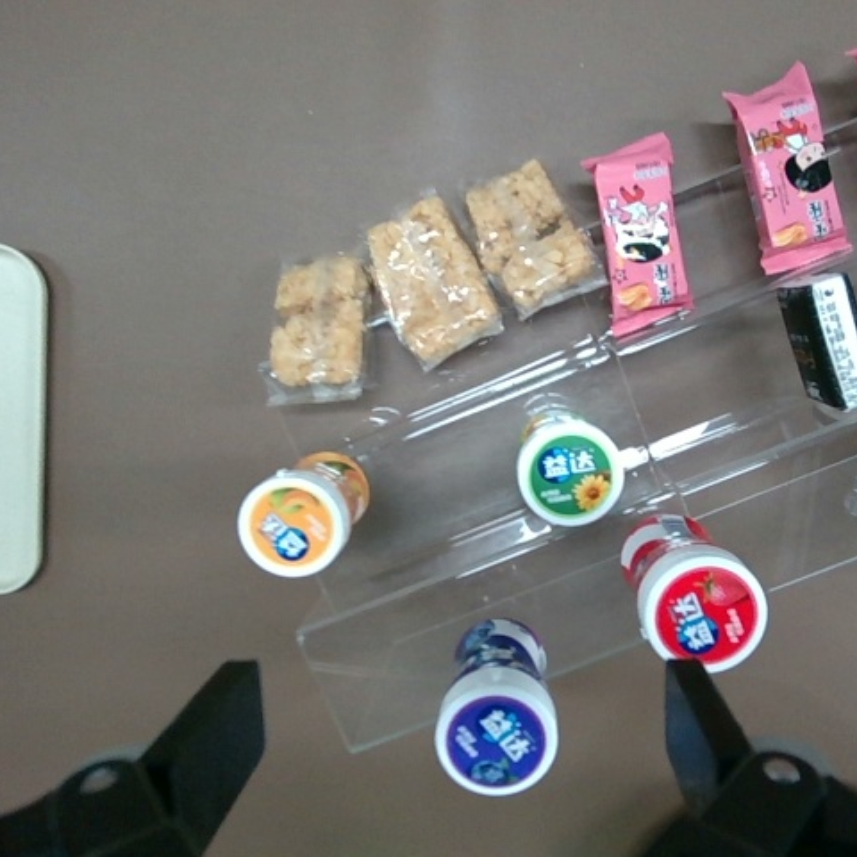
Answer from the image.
What would it take, sideways and vertically, for the arm to point at the blue-lidded bottle at x=497, y=723? Report lengths in centimeters.
Aiming the tool tip at the blue-lidded bottle at x=497, y=723 without moving forward requires 0.2 centimetres to the right and 9.7 centimetres down.

how far till the fingertips are even with the blue-lidded bottle at x=497, y=723
Report lengths in centimeters.
The along-axis distance from the fingertips to the blue-lidded bottle at x=497, y=723 works out to 14.0 centimetres.

